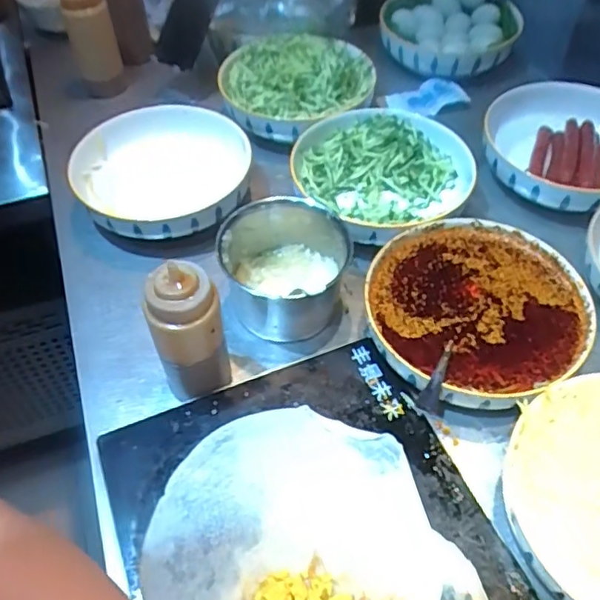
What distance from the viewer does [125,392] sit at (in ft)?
1.995

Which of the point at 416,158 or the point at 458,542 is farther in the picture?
the point at 416,158

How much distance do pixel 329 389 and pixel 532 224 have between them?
37.8 cm

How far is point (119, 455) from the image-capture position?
55.1 centimetres

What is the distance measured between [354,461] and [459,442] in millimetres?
120

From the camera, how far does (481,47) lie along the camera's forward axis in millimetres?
956

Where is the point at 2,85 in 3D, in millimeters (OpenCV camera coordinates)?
(-450, -325, 894)

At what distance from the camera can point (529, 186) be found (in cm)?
76.3

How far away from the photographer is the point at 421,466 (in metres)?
0.545

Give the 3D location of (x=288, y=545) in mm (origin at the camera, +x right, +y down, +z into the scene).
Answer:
(-10, 204, 492)

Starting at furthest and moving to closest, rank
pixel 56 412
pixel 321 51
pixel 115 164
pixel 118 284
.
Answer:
pixel 56 412, pixel 321 51, pixel 115 164, pixel 118 284

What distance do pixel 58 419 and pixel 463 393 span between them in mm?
935

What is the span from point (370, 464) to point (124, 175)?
0.534 m

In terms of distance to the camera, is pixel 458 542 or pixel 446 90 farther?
pixel 446 90

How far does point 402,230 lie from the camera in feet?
2.224

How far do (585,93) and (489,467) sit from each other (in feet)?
2.000

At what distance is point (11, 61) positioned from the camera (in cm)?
105.8

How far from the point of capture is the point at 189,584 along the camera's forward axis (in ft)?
1.560

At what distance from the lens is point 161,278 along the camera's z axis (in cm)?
50.0

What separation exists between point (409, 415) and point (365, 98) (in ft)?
1.692

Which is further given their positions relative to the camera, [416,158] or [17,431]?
[17,431]

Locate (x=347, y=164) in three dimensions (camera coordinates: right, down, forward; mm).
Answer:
(65, -187, 812)

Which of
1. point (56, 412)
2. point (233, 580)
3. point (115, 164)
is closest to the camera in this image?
point (233, 580)
